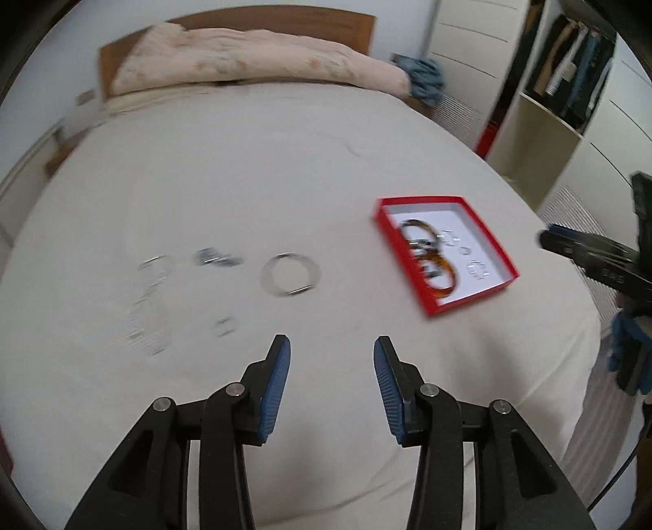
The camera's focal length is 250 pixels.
please estimate depth for the spot at x=271, y=178
1: 38.0 in
2: 17.9 in
Answer: 2
What's the range from the camera to the spot at x=317, y=110?
1: 55.4 in
2: 106.5 in
3: 28.8 in
Answer: 3
Which is closer to the camera if you compare the spot at x=168, y=370 and the spot at x=367, y=106?
1: the spot at x=367, y=106
2: the spot at x=168, y=370
Answer: 2
ok so the spot at x=435, y=299 and the spot at x=398, y=93, which one is further away from the camera in this shot
1: the spot at x=398, y=93
2: the spot at x=435, y=299
Answer: 1
What depth would a depth sensor at the camera report for the spot at x=363, y=184?
1: 40.6 in
2: 18.8 in
3: 8.7 in
4: 4.0 in
Answer: 2
